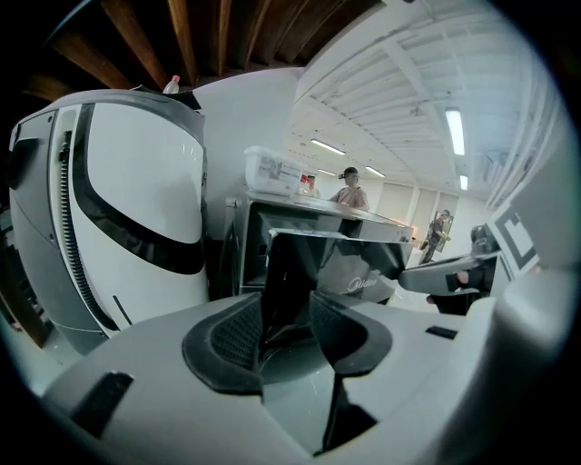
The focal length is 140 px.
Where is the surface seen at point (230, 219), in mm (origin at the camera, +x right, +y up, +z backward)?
(-478, 88, -1047)

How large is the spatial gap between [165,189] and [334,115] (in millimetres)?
3127

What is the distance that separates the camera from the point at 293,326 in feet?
0.39

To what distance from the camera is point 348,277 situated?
12.6cm

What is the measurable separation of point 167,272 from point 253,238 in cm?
27.1

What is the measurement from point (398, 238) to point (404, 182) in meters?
6.67

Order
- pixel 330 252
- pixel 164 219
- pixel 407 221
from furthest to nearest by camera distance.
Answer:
pixel 407 221, pixel 164 219, pixel 330 252

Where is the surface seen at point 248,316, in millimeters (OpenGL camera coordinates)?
(-30, -64, -89)

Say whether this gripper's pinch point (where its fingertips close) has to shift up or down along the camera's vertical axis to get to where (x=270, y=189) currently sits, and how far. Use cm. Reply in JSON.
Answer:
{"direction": "up", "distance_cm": 15.3}

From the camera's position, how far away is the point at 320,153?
14.179 ft

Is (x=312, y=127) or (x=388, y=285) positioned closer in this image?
(x=388, y=285)

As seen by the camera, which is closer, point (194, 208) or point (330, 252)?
point (330, 252)

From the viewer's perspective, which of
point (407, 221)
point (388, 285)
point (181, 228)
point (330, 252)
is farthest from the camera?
point (407, 221)

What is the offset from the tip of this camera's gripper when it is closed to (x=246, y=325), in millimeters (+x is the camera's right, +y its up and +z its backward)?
(-39, -16, 24)

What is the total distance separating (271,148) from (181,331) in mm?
1722

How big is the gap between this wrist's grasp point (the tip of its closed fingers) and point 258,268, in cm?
11.6

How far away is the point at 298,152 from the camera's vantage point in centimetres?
443.4

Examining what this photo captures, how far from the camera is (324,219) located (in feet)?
0.75

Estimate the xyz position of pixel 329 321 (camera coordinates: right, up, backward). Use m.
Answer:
(0.028, -0.063, -0.082)

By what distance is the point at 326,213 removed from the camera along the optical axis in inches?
8.83

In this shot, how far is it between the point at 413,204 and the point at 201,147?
659.9 cm

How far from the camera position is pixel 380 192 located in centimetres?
533.0

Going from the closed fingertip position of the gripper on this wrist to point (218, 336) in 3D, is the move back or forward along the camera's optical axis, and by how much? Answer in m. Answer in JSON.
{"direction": "back", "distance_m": 0.050}

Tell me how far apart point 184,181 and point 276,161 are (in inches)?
8.97

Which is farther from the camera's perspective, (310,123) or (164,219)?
(310,123)

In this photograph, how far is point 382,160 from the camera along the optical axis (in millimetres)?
3668

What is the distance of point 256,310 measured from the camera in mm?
98
